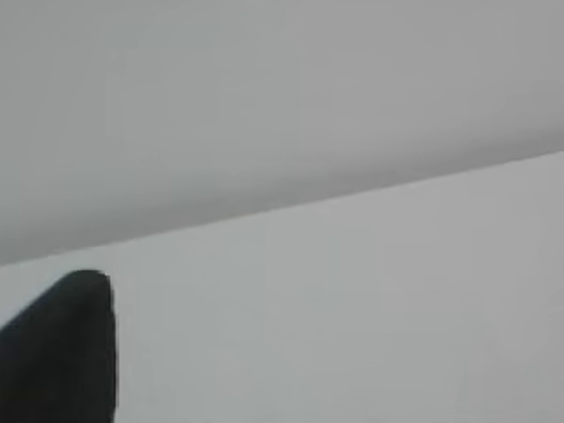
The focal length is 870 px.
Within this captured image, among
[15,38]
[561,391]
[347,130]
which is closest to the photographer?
[561,391]

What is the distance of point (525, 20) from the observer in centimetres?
51.5

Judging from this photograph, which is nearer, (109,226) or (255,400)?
(255,400)

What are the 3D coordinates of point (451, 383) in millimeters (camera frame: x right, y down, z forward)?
(74, 74, 391)

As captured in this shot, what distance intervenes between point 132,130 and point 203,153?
0.150 feet

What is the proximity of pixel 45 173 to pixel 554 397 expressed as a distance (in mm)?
305

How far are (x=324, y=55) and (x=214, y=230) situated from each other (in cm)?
12.0

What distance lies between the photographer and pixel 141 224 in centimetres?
55.6

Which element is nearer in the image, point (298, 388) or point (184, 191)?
point (298, 388)

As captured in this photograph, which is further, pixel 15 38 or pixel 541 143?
pixel 541 143

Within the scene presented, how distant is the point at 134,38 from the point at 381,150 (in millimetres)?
177

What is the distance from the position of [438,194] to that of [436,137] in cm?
5.6

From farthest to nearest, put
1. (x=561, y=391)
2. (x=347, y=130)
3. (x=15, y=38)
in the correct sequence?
(x=347, y=130)
(x=15, y=38)
(x=561, y=391)

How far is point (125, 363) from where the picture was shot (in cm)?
42.7

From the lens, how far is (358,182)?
57.1 cm

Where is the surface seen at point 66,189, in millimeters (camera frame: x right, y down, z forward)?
(-127, -14, 528)

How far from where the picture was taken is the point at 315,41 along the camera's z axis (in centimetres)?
49.5

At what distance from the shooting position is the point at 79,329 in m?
0.109

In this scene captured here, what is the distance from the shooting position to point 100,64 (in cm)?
47.8

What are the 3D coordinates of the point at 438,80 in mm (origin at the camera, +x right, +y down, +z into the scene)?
(97, -80, 532)

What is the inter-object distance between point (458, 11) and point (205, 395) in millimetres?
259

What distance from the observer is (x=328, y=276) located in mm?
465

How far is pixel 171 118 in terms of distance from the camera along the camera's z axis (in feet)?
1.671
